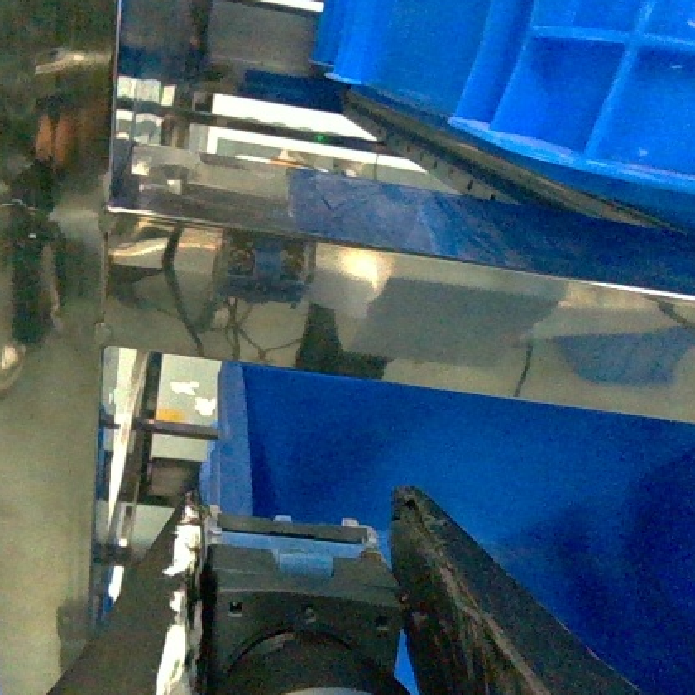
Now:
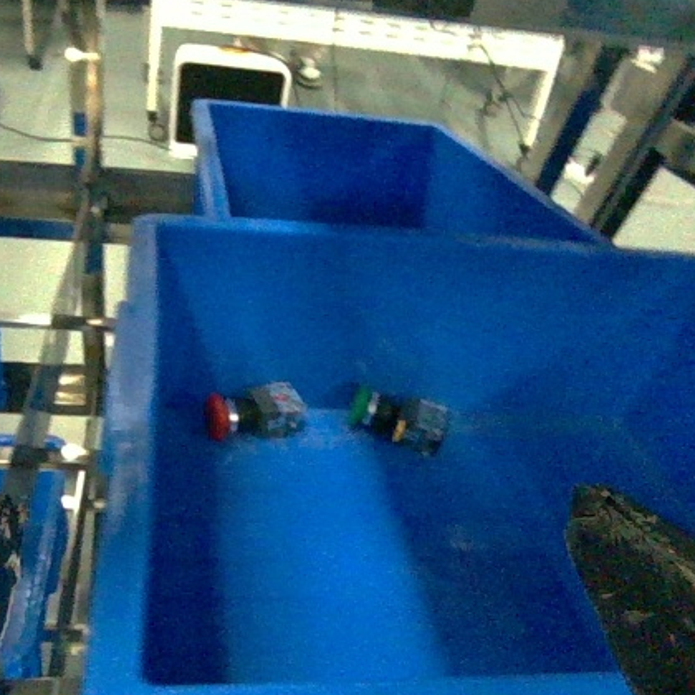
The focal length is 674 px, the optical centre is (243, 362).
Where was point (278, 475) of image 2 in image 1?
hidden
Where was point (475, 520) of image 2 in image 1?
hidden
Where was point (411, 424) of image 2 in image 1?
hidden
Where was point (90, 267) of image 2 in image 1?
[150, 369]
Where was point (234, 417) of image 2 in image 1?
hidden
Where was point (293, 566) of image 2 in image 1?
hidden
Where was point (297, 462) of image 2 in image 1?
hidden
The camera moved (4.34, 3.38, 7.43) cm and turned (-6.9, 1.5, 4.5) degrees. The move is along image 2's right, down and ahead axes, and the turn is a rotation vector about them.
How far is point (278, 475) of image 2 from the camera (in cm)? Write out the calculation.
In image 1: hidden, so can't triangulate
Depth by eye ≈ 52.4 cm
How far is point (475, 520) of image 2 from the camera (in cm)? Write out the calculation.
In image 1: hidden, so can't triangulate
Depth by eye ≈ 51.3 cm
